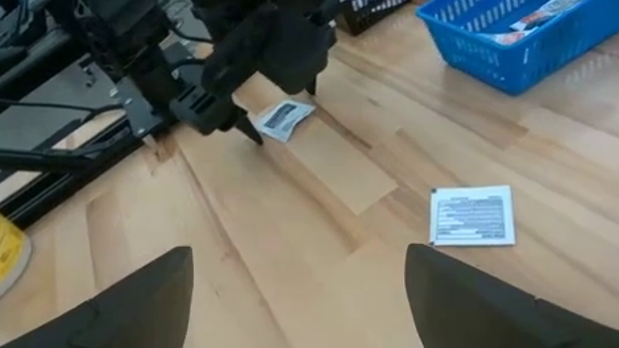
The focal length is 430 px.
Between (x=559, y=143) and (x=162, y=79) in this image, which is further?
(x=162, y=79)

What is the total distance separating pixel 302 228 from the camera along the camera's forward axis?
344mm

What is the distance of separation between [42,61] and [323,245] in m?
0.844

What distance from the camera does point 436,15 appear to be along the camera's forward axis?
39.9 cm

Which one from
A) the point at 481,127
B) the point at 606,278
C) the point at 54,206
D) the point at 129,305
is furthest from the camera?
the point at 54,206

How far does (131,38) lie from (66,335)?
18.51 inches

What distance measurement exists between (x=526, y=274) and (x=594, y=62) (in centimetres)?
19.4

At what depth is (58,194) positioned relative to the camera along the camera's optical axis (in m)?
0.512

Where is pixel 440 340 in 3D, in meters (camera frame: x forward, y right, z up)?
(0.091, 0.027, -0.035)

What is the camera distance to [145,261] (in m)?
0.385

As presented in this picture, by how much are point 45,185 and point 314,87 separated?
0.375 m

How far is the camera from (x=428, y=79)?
413 mm

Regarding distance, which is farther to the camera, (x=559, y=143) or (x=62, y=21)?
(x=62, y=21)

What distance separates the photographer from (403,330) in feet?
0.856

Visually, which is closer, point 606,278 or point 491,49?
point 606,278

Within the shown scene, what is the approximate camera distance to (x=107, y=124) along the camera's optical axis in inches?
23.99

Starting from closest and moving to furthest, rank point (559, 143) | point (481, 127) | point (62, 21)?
point (559, 143) → point (481, 127) → point (62, 21)

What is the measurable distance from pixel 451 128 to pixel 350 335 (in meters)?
0.187

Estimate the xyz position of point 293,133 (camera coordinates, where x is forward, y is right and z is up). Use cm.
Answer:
(43.4, -1.8, 4.0)

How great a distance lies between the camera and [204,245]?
372 mm

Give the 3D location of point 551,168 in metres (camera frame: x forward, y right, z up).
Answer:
(0.303, 0.160, 0.004)

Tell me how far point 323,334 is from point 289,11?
0.766ft

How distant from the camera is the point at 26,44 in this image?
911 millimetres
